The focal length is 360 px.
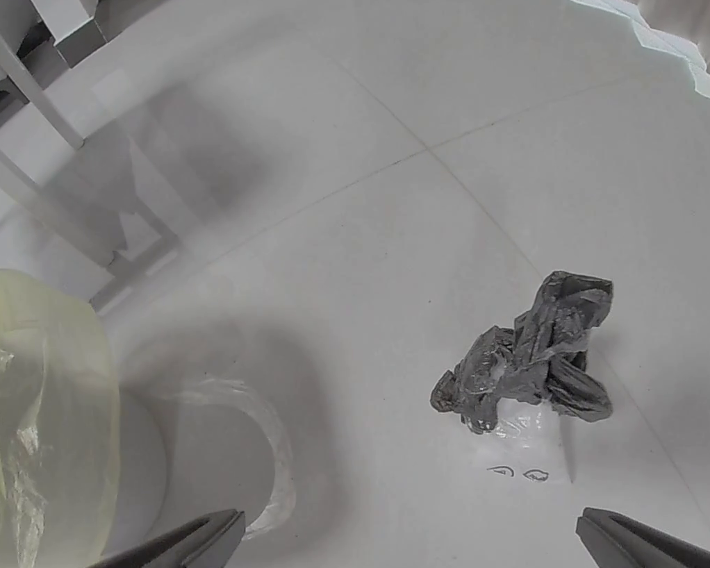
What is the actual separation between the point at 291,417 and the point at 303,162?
0.332m

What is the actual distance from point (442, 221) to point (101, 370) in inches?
14.19

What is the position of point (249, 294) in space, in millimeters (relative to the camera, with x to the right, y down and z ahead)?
(-121, 10, 410)

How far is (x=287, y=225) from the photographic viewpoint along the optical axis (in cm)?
44.5

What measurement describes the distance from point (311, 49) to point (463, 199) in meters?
0.458

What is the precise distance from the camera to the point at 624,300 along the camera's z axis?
13.19 inches

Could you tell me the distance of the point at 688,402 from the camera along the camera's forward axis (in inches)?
10.68

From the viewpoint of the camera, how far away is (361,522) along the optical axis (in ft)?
0.936

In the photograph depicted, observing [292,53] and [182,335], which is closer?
[182,335]

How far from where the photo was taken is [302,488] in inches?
12.14

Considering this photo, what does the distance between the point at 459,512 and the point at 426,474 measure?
47mm

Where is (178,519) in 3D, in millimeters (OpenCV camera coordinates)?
(-194, 236, 311)

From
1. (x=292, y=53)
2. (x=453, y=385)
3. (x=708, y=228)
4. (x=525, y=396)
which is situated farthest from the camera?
(x=292, y=53)

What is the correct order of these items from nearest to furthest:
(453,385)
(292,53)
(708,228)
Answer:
(453,385)
(708,228)
(292,53)

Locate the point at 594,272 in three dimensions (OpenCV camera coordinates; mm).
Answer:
(269, -20, 356)

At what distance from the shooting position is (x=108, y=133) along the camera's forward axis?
0.638 metres

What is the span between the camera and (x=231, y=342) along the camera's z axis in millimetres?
388

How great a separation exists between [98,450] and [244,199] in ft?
1.184

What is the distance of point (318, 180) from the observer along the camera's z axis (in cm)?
47.1

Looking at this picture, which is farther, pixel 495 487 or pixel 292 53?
pixel 292 53

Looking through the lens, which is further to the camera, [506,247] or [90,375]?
[506,247]

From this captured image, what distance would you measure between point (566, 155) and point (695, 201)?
209 mm

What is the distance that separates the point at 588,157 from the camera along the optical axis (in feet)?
1.420
